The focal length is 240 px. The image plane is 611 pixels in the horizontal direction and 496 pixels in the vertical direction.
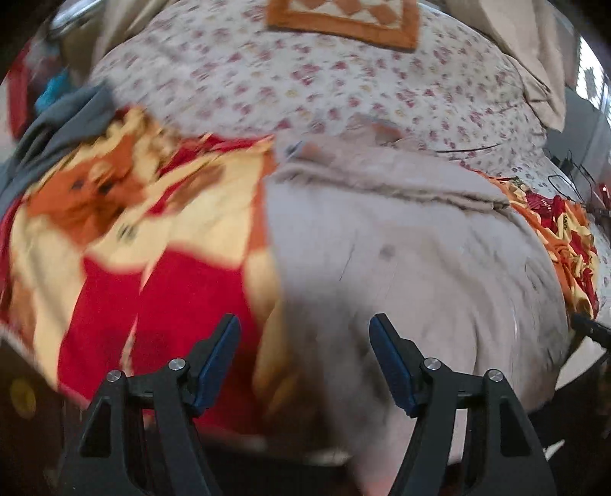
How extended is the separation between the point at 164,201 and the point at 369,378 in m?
0.321

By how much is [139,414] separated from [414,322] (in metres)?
0.190

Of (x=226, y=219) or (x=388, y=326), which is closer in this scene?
(x=388, y=326)

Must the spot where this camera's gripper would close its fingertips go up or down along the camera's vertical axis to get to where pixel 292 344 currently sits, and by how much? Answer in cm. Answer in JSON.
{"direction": "down", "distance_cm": 2.6}

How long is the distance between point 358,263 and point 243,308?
10.6cm

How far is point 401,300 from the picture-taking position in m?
0.183

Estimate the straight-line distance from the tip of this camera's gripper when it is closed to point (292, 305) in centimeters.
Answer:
4.1

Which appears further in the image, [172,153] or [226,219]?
[172,153]

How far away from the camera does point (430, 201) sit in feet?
0.991

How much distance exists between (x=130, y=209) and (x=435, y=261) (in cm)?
40.3

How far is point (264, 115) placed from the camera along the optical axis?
0.449 m

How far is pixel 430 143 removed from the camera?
0.483 meters

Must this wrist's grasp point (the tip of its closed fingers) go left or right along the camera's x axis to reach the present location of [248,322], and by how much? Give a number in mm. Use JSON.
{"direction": "left", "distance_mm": 40}

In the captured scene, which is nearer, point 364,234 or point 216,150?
point 364,234

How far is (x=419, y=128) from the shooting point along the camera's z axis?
18.52 inches

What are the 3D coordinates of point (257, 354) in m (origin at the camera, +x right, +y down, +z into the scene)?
(-0.032, 0.065, 0.143)

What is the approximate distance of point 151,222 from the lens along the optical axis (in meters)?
0.247

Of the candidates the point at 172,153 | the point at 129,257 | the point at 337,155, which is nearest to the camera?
the point at 129,257

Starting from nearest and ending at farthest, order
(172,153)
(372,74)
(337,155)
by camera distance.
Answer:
(337,155) → (172,153) → (372,74)

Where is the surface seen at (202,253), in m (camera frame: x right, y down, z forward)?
(-0.092, -0.002, 0.195)

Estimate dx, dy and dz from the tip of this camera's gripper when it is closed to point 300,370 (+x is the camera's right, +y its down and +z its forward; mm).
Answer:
(-3, 41, 13)

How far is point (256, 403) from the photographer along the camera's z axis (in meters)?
0.126

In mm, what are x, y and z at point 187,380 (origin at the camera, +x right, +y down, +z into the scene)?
(-41, 44, 66)

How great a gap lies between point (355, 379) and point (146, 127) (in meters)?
0.566

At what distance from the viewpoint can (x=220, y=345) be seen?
3.45 inches

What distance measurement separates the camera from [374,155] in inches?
16.19

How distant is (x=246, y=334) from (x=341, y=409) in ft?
0.270
